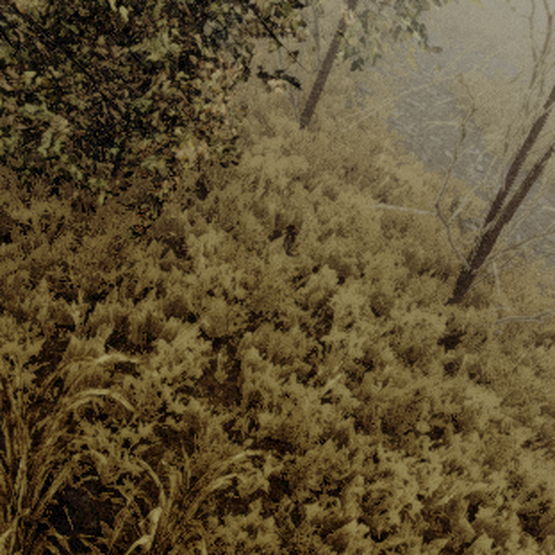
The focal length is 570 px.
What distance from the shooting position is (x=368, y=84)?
1224 centimetres

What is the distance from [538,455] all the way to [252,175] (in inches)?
175

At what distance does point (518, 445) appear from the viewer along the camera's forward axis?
4882mm

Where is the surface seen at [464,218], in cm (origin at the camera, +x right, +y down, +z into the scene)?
(307, -93, 916)

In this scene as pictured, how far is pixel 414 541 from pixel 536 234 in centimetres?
340

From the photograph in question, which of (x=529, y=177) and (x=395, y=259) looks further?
(x=395, y=259)

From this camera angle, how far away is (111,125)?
5487 mm

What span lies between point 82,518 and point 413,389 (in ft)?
9.46

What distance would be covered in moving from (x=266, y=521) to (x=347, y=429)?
124 cm

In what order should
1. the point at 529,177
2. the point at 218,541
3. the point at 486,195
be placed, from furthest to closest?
the point at 486,195 > the point at 529,177 > the point at 218,541

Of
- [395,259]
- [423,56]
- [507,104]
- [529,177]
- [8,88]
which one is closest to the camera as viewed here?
[8,88]

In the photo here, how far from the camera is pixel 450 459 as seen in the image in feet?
15.9

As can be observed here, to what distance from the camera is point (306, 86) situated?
9.53 metres

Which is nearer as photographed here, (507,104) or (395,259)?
(395,259)

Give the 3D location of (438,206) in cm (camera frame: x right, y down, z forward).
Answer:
(158, -68, 552)

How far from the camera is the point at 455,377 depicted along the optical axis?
18.3 ft

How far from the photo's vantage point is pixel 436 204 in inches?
216

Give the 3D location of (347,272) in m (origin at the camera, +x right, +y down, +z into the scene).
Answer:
(0.86, -0.04, 6.86)

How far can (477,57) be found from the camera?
58.7ft

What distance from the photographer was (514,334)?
7.02 meters

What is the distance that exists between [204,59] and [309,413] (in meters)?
3.13

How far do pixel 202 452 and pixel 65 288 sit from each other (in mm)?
1897

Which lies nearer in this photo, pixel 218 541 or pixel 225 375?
pixel 218 541
